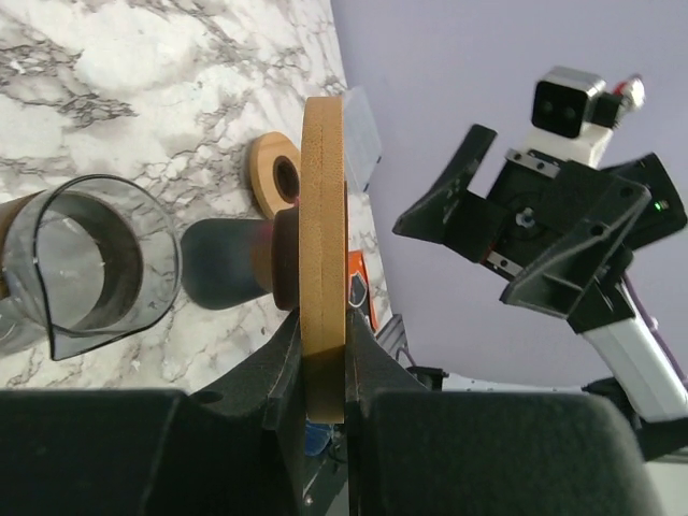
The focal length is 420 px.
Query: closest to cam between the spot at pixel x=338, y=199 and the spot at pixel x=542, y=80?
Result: The spot at pixel x=338, y=199
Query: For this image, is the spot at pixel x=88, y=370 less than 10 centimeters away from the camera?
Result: No
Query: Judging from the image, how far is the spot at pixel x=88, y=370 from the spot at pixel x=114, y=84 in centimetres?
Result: Roughly 23.0 centimeters
